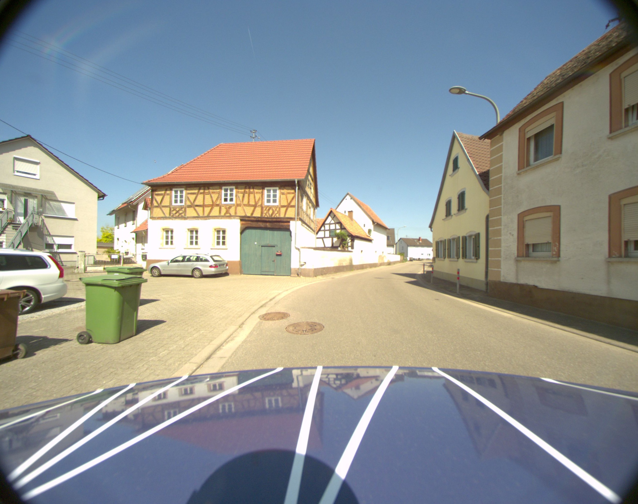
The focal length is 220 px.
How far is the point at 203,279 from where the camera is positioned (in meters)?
13.7

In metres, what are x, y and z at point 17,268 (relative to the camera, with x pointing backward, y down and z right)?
(-4.98, 0.30, -6.74)

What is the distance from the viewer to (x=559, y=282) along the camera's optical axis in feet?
19.4

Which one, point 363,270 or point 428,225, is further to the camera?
point 363,270

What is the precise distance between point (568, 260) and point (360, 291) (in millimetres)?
6325

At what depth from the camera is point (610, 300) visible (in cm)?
493

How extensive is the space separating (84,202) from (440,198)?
27.8 metres

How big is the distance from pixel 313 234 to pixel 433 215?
389 inches

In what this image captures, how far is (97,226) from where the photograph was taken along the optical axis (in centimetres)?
1909

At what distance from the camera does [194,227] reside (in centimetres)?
1578

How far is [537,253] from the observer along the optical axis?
680 cm

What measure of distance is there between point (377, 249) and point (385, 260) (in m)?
5.07

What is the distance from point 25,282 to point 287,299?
6445 millimetres

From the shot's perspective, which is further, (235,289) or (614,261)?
(235,289)

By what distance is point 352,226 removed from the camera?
81.6 ft

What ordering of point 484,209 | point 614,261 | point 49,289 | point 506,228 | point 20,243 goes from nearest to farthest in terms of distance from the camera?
point 614,261, point 49,289, point 506,228, point 484,209, point 20,243

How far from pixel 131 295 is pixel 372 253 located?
25223 millimetres

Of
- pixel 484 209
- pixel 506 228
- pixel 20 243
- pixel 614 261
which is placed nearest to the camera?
pixel 614 261

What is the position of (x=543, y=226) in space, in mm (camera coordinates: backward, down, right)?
(-6374, -790, 6364)

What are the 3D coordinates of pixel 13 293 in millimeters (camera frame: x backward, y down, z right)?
(-4882, 861, -6683)

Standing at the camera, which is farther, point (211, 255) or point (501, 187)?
point (211, 255)

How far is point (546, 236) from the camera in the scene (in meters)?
6.31

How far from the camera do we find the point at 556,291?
6012 mm
